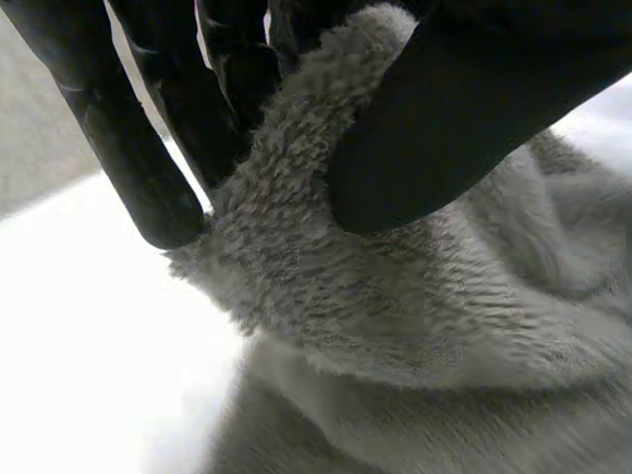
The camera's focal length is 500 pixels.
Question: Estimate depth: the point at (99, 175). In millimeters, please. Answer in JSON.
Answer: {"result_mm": 691}

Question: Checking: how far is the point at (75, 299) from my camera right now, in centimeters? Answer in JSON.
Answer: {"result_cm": 47.3}

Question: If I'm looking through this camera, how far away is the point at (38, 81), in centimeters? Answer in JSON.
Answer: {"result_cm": 62.7}

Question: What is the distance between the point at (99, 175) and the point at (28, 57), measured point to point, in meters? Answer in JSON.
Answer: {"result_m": 0.171}

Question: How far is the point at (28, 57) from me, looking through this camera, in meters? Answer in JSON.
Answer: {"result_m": 0.613}

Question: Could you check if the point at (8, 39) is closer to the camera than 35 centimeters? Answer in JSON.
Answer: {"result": false}

